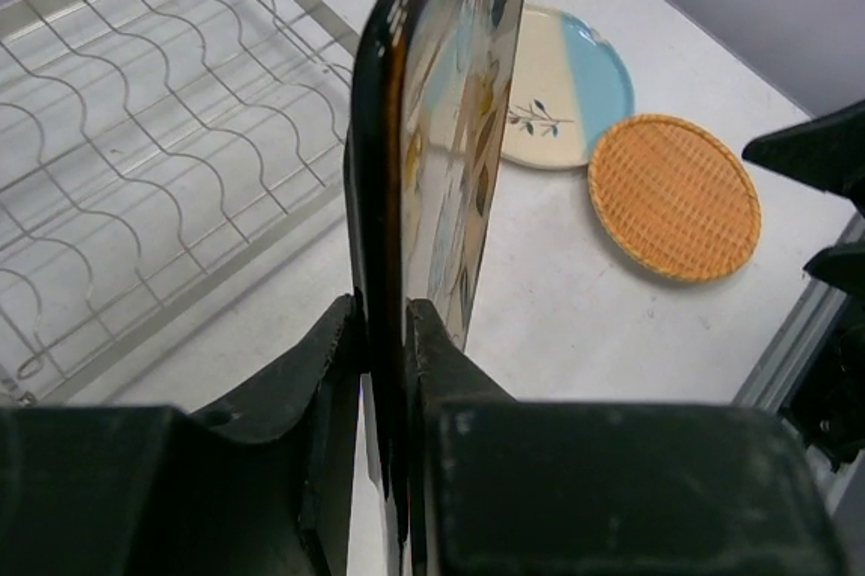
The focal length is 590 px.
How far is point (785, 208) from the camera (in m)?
0.610
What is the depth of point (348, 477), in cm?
11.2
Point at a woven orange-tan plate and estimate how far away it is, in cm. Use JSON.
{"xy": [675, 196], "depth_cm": 58.0}
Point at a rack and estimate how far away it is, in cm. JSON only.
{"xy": [142, 118], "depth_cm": 52.2}
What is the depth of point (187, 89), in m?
0.542
